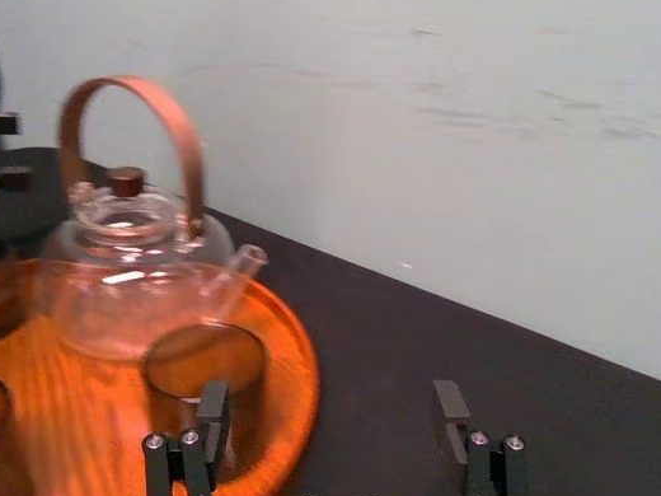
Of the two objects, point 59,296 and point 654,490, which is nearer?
point 654,490

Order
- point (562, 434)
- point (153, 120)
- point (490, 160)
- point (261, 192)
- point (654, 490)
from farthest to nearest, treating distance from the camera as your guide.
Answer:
point (153, 120) > point (261, 192) > point (490, 160) > point (562, 434) > point (654, 490)

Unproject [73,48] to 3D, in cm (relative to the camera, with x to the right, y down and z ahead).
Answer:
(-38.3, -29.6, 72.4)

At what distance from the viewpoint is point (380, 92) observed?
0.451 metres

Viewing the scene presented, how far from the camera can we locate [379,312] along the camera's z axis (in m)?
0.433

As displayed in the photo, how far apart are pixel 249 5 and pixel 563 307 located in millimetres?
414

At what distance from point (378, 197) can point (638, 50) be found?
234 mm

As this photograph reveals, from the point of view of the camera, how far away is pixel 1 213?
0.575m

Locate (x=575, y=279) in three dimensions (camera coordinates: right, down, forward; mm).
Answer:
(193, 25, 401)

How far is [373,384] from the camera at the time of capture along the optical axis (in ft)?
1.139

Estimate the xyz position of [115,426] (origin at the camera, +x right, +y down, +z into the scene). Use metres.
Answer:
(-0.128, 0.106, 0.291)

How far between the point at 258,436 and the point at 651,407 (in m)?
0.266

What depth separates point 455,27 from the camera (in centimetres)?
39.7

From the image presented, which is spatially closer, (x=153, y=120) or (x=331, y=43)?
(x=331, y=43)

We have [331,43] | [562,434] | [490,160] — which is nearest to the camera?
[562,434]

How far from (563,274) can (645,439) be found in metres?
0.132

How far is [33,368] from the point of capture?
33.2cm

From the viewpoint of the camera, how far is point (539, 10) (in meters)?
0.360

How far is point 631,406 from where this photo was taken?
34.4 centimetres

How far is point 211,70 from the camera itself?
56.7 centimetres

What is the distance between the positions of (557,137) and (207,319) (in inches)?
11.38

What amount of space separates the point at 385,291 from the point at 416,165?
11.8 cm

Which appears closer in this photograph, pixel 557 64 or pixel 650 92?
pixel 650 92
